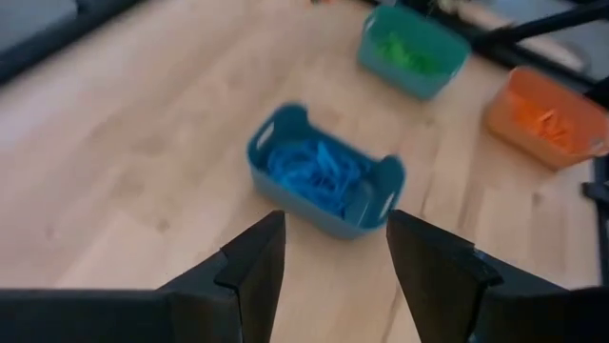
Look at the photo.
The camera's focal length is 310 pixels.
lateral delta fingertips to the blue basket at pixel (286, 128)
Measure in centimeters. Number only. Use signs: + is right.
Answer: -3.4
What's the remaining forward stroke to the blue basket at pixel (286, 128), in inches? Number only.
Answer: 9.9
